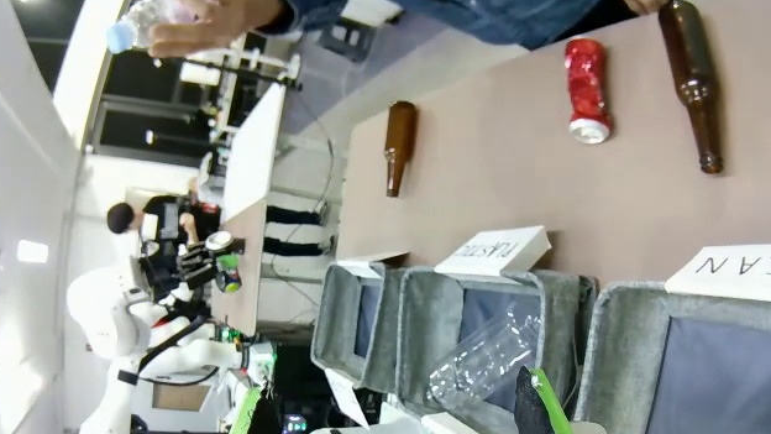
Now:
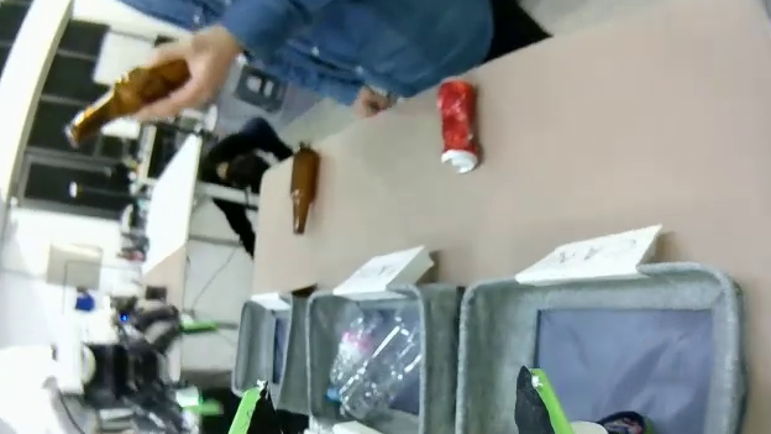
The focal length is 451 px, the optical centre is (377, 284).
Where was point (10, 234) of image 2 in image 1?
[85, 180]
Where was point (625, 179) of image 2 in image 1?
out of view
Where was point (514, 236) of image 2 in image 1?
[648, 227]
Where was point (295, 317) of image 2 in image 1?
[387, 290]
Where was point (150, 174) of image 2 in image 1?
[230, 122]
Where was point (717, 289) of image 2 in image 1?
out of view
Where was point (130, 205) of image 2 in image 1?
[209, 153]
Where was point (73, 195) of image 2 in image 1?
[149, 143]
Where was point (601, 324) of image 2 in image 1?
[739, 344]
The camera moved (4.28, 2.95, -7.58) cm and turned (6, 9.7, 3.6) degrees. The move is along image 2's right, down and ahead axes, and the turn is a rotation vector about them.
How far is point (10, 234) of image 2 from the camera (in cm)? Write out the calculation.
Match in image 1: (85, 180)
Lens distortion: too large to triangulate
Depth by eye ≈ 384.8 cm
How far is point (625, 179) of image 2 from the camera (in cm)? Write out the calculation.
Match in image 1: out of view, so can't triangulate
Depth by eye ≈ 43.8 cm
